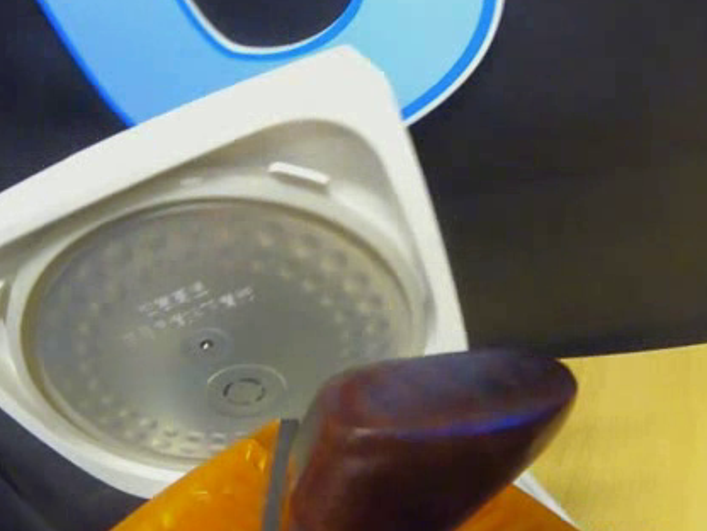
the point at x=388, y=130 or the point at x=685, y=348 nearer camera ... The point at x=388, y=130.
real distance the point at x=685, y=348 to the point at x=588, y=530 ... 224 mm.
nearest to cam (the point at x=588, y=530|the point at x=155, y=216) ... The point at x=155, y=216.
